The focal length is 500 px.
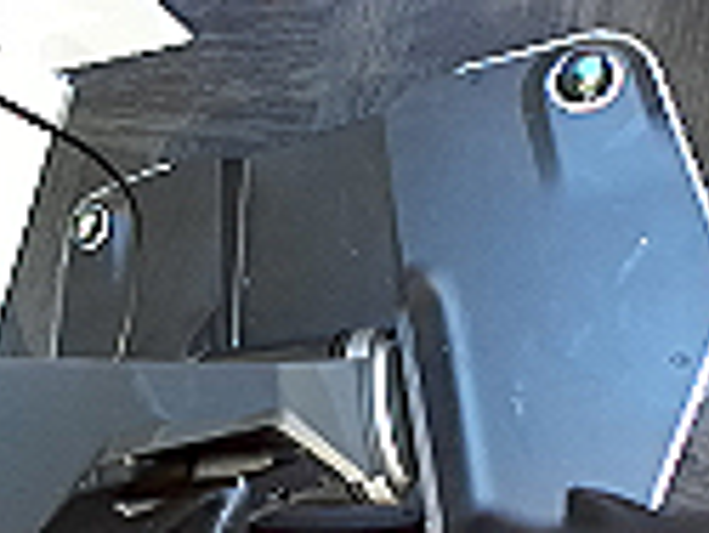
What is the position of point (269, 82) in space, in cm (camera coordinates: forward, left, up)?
(86.0, 14.9, 32.2)

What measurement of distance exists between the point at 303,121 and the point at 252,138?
9.8 centimetres

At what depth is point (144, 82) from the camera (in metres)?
0.954

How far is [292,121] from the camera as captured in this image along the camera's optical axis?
32.75 inches

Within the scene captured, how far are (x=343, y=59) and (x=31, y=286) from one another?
0.701 m

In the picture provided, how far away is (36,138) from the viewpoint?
935 millimetres

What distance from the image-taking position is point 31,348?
0.872m

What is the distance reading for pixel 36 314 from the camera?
0.877m

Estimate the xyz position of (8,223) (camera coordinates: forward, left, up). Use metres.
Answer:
(0.892, 0.650, 0.080)

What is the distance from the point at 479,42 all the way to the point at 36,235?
849 mm

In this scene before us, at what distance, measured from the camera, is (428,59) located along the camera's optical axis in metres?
0.776

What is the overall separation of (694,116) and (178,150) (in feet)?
2.622

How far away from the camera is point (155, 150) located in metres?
0.918

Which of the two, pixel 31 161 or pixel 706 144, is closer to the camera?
pixel 706 144

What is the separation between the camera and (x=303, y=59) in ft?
2.775

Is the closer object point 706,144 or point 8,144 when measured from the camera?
point 706,144

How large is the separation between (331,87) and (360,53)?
70mm

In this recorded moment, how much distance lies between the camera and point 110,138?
3.143ft

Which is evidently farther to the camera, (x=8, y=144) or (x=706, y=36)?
(x=8, y=144)

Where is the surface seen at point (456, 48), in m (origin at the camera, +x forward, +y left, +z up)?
(0.763, -0.154, 0.332)

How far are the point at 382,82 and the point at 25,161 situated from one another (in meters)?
0.685
